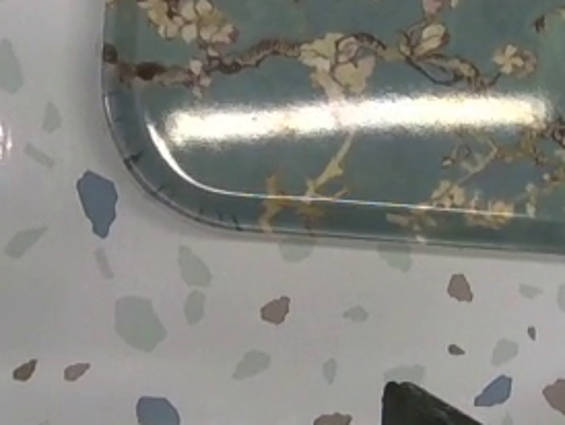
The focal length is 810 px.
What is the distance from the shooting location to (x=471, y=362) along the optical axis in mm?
290

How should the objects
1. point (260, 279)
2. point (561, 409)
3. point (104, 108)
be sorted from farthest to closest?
1. point (561, 409)
2. point (260, 279)
3. point (104, 108)

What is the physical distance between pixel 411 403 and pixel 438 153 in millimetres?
163

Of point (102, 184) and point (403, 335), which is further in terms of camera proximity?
point (403, 335)

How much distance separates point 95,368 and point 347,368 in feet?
0.28

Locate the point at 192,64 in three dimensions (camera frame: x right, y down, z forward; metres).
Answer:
(-0.030, -0.048, 0.264)

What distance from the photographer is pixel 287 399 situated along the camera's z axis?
0.27 m

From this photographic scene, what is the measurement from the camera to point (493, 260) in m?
0.29

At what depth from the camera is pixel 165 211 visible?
0.868ft

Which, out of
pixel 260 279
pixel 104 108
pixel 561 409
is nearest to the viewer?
pixel 104 108

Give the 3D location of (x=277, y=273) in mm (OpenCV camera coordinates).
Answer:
(-2, 21, 274)

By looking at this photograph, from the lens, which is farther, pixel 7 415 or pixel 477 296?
pixel 477 296

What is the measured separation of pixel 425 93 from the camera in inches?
11.14

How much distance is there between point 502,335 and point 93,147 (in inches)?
6.19

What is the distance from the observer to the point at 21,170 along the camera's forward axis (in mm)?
253

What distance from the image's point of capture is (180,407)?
0.26 m

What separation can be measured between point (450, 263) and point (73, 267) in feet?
0.43

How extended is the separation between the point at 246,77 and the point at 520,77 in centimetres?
9.6

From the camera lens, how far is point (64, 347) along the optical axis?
255mm

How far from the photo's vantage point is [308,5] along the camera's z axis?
27.4 cm

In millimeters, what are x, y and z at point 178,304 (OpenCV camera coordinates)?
(-35, 31, 265)

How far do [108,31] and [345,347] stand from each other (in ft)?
0.43
